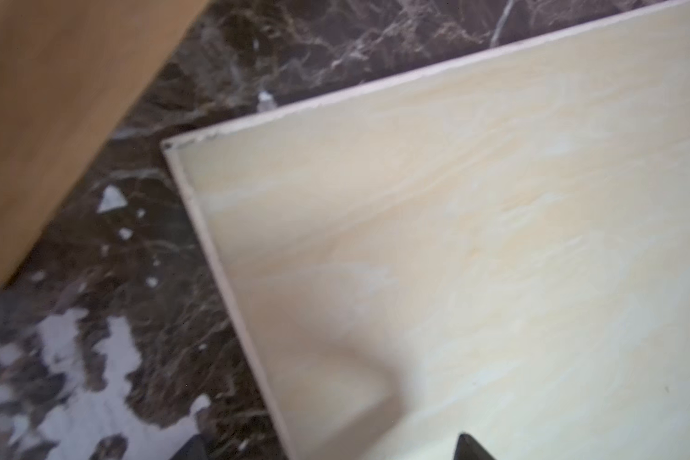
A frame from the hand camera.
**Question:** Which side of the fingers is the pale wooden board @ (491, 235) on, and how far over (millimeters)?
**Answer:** right: 63

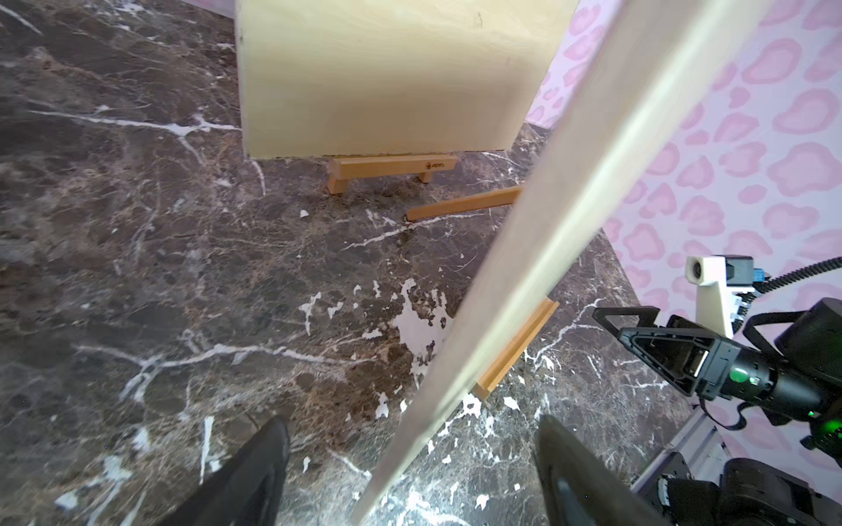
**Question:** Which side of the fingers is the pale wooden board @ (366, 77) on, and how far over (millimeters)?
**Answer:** left: 44

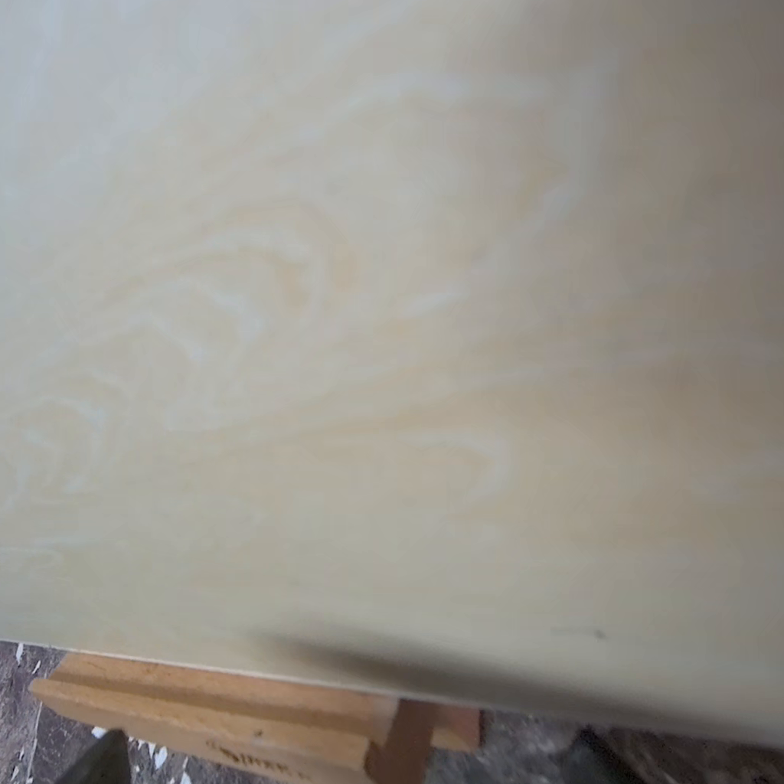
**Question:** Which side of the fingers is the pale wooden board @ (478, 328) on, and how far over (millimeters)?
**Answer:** right: 14

